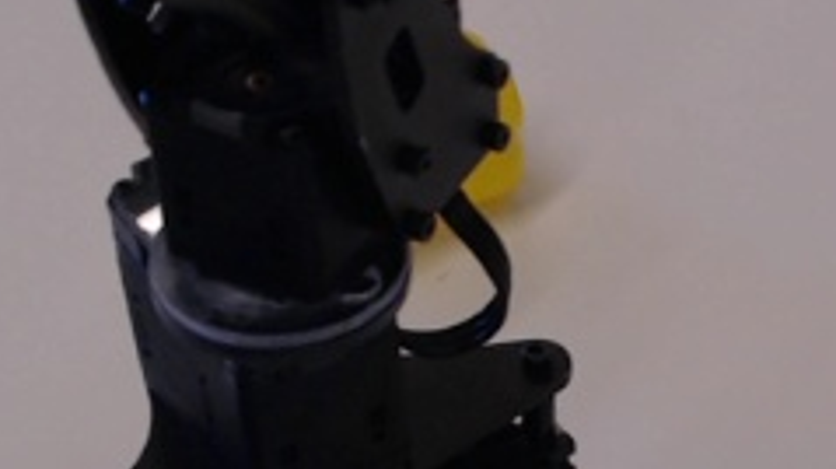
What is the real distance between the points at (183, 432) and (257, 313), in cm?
5.3
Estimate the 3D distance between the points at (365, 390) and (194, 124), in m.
0.06
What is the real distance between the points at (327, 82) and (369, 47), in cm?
2.1
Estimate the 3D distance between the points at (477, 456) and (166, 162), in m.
0.09
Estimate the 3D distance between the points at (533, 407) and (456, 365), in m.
0.02
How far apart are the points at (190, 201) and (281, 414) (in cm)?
3.8
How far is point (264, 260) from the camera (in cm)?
31.3
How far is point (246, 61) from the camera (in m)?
0.30
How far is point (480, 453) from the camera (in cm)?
37.9
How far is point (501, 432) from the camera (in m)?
0.38
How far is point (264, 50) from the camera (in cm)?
30.7
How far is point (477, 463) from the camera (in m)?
0.38
